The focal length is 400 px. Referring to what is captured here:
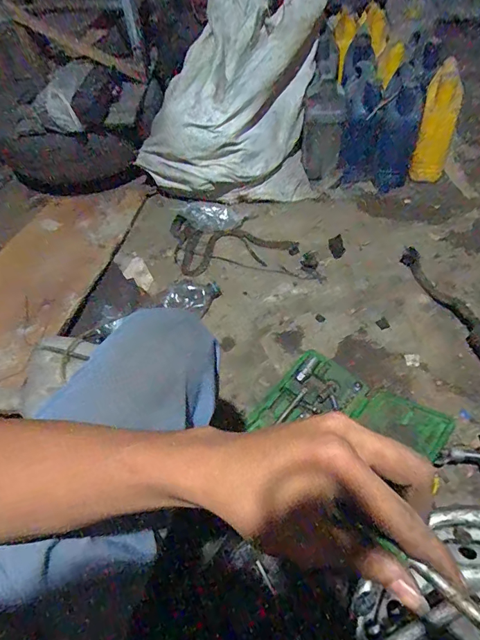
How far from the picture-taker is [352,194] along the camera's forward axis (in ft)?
3.924

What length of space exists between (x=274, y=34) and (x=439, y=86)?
18.15 inches

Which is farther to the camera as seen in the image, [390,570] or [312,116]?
[312,116]

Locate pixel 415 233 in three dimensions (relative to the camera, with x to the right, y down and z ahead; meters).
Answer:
(0.467, -0.232, 1.069)

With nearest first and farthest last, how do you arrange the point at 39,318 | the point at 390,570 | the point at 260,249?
the point at 390,570 < the point at 39,318 < the point at 260,249

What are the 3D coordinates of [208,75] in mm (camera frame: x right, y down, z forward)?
(-77, -607, 990)

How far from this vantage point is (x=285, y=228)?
1.131 m

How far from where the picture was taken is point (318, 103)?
1144 millimetres

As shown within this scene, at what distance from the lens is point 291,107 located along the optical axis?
110.6 centimetres

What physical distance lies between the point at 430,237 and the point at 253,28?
73.1 cm

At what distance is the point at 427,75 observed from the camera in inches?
43.06

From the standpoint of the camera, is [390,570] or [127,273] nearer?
[390,570]

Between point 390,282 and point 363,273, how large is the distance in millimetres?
69

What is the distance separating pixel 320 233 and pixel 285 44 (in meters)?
0.509

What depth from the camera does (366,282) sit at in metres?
0.993

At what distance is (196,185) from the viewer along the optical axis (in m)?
1.097

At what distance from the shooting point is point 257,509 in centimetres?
22.2

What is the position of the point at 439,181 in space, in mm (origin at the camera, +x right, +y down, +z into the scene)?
(586, -408, 1175)

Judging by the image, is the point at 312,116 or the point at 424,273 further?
the point at 312,116

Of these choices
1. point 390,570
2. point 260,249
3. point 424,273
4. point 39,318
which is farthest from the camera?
point 260,249

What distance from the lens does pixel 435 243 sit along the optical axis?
3.432 feet

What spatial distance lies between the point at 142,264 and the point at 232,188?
0.334 meters

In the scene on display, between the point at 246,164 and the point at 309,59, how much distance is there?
1.137 feet
